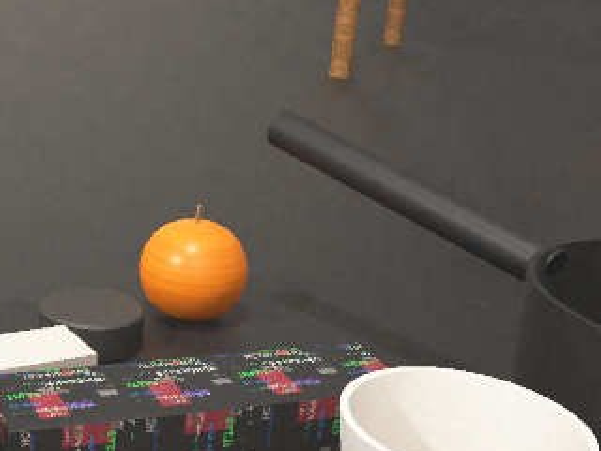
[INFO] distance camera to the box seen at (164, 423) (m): 0.443
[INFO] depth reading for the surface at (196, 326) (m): 0.631
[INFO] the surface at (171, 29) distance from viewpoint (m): 1.805
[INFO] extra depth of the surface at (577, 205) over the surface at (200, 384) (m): 0.516
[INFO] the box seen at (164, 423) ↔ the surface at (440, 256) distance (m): 0.401
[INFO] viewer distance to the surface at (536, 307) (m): 0.474
